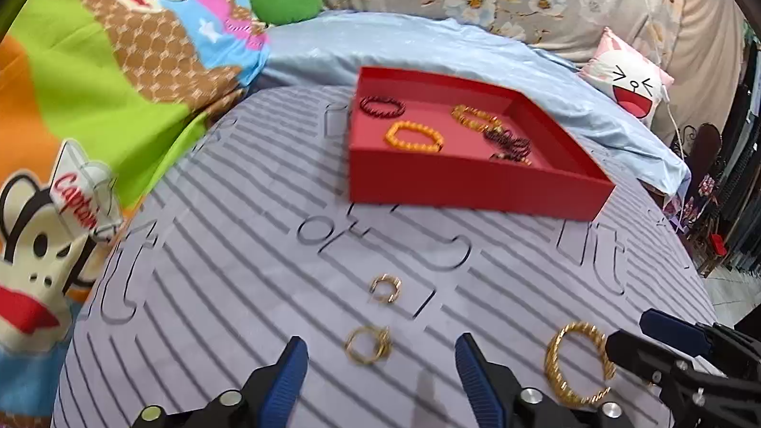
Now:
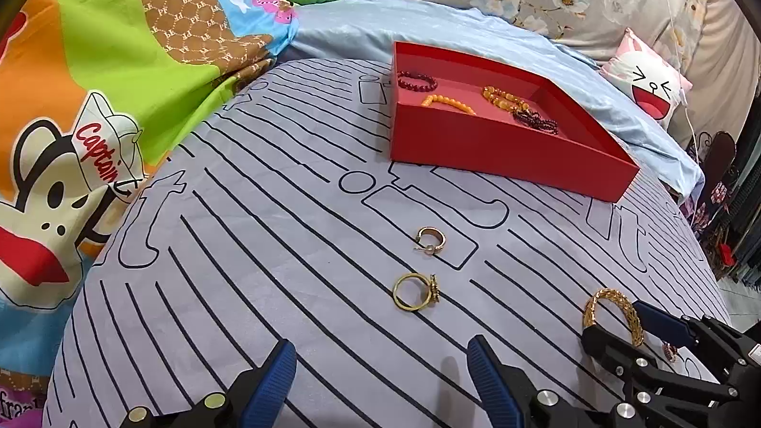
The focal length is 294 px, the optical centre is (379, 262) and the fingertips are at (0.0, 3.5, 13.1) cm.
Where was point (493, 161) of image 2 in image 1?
[455, 195]
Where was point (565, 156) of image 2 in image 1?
[532, 184]
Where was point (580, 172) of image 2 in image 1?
[549, 197]
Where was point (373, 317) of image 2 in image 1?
[328, 371]
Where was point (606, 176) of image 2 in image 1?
[578, 197]
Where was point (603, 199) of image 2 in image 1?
[578, 219]
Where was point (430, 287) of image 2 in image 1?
[382, 341]
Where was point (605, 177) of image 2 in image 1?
[577, 198]
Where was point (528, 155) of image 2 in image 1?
[493, 187]
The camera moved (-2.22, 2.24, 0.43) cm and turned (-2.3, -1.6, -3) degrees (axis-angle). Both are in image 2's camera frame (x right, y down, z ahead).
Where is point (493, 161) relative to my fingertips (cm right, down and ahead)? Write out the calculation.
Match in image 1: (455, 195)
Lens distortion: too large to triangulate
Depth ≈ 20.9 cm
Right of the camera ≈ 8.9 cm
Down from the camera ≈ -7.9 cm
From the fingertips = (right, down, depth) − fingertips = (8.9, -7.9, 20.9) − (0.0, 3.5, 13.1) = (8.9, -11.4, 7.8) cm
Between the fingers? no
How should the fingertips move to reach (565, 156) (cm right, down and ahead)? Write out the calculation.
Match in image 1: (532, 184)
Lens distortion: too large to triangulate
Depth ≈ 19.4 cm
Right of the camera ≈ 15.2 cm
Down from the camera ≈ -8.6 cm
From the fingertips = (right, down, depth) − fingertips = (15.2, -8.6, 19.4) − (0.0, 3.5, 13.1) = (15.2, -12.1, 6.3) cm
Between the fingers? no
